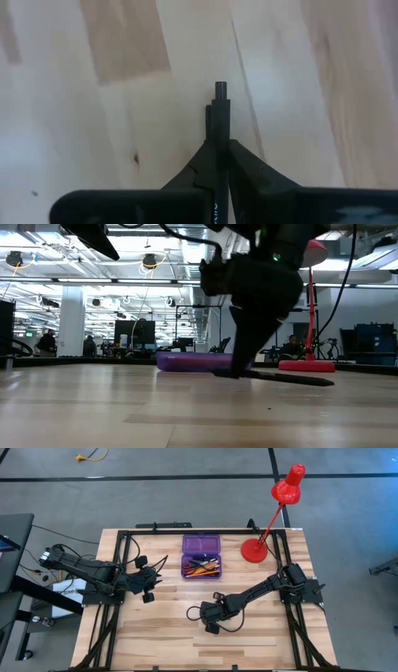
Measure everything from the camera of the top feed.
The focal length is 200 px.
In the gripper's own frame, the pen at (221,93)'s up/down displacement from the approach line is 2.7cm up.
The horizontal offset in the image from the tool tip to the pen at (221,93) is 0.2cm to the right.
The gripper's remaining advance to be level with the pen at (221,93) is 1.3cm.
